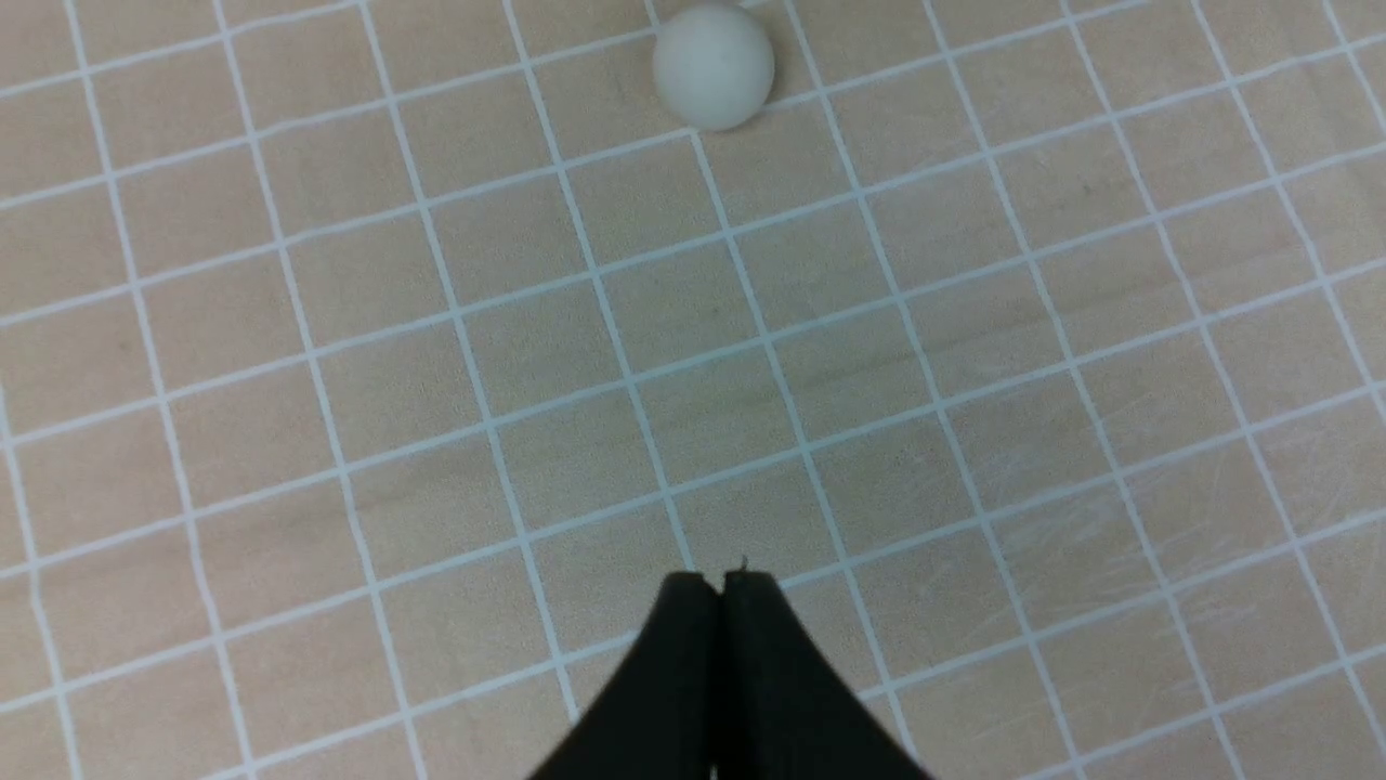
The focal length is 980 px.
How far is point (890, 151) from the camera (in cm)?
34.1
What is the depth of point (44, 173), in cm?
32.4
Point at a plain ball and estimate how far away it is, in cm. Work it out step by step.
Pixel: (715, 55)
Edge pixels: (653, 66), (773, 66)
Size in pixels = 773 - 653 = 120 px
Physical size ≈ 3.9 cm
Depth = focal length · physical size / size in pixels = 980 · 3.9 / 120 = 31.9 cm
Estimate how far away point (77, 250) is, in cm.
31.9
